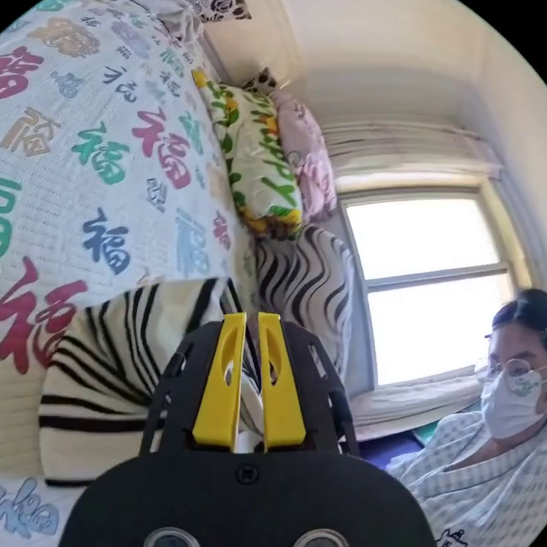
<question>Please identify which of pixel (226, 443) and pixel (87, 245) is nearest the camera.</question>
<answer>pixel (226, 443)</answer>
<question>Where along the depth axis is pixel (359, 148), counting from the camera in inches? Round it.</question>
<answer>55</answer>
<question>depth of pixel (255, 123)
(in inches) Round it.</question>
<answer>36</answer>
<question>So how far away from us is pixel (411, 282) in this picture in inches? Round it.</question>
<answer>50</answer>
